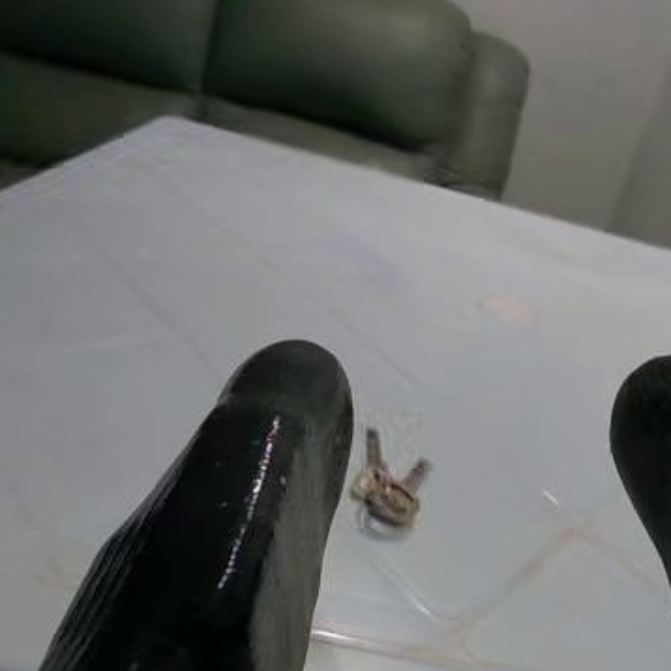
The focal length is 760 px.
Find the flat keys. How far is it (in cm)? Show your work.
Position in the image: (388, 490)
Edge pixels: (360, 473), (418, 489)
Span in the image = √((418 − 360)² + (489 − 473)²) = 60 px
Actual span ≈ 2.7 cm
Distance from the camera = focal length × actual span / span in the image = 760 × 2.7 / 60 = 34.2 cm
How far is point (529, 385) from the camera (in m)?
0.494
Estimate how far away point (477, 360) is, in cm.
50.7
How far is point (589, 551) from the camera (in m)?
0.343
